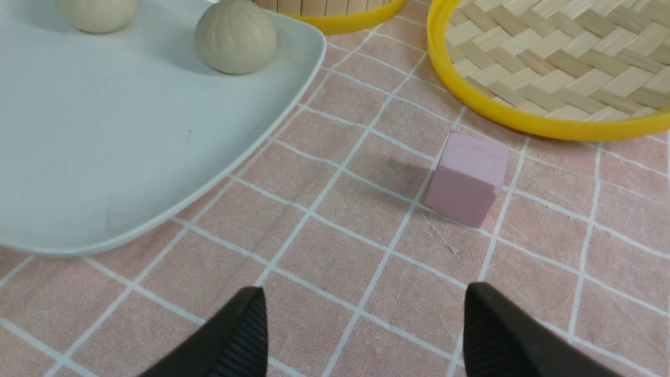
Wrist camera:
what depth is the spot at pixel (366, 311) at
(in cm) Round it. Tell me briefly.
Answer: Roughly 22 centimetres from the viewpoint.
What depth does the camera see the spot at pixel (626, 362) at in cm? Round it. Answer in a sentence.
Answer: It's about 23 centimetres away.
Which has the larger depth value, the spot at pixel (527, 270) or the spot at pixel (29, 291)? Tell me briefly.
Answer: The spot at pixel (527, 270), I'd say.
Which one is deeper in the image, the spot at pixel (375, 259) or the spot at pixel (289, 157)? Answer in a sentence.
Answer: The farther one is the spot at pixel (289, 157).
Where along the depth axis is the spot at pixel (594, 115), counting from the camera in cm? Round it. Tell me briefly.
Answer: 32 centimetres.
